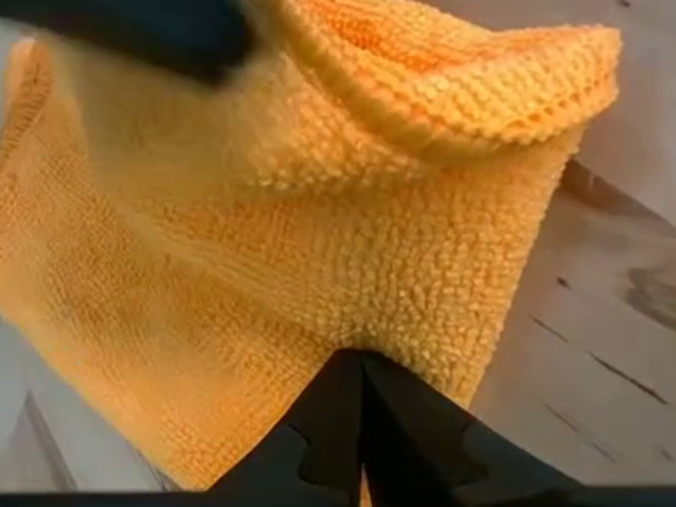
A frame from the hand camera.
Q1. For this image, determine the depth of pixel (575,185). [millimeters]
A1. about 93 mm

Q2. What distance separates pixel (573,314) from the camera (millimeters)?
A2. about 93 mm

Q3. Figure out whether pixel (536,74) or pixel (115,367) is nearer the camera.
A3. pixel (536,74)

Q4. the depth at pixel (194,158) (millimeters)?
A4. about 111 mm

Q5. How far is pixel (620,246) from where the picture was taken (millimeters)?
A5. about 89 mm

